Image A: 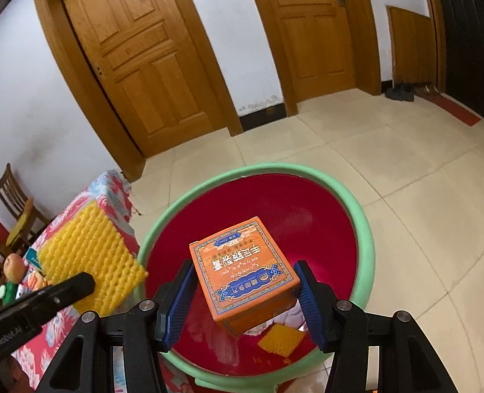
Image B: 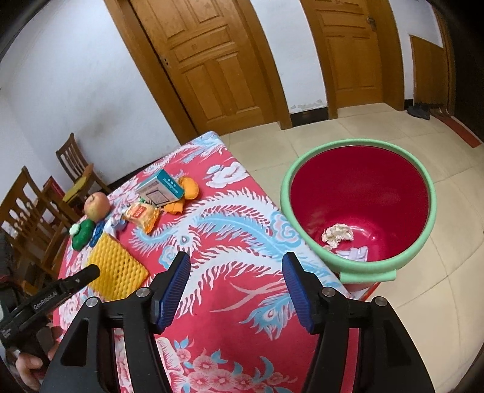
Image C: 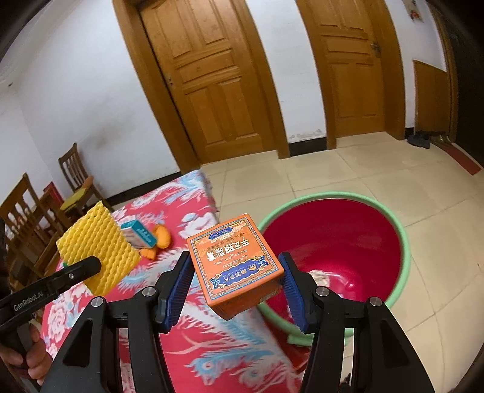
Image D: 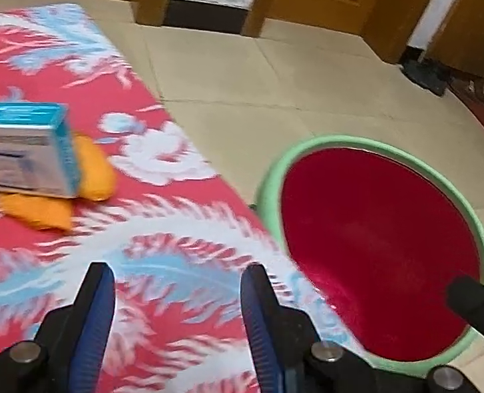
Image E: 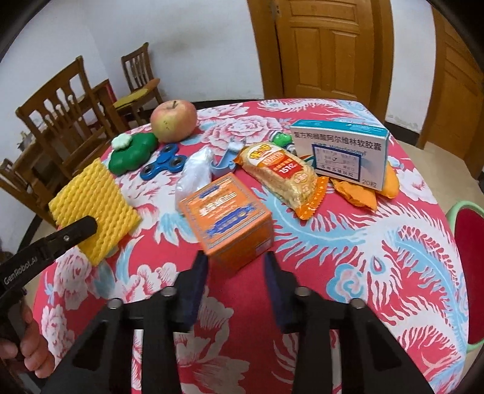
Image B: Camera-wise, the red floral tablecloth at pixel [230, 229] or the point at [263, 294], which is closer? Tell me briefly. Going with the point at [263, 294].
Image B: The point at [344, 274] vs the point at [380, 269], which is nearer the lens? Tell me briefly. The nearer one is the point at [380, 269].
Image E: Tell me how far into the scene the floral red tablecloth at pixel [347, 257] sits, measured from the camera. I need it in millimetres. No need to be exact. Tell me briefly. I'd say 119 millimetres.
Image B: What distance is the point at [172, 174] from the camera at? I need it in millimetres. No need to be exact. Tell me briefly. Around 378 millimetres.
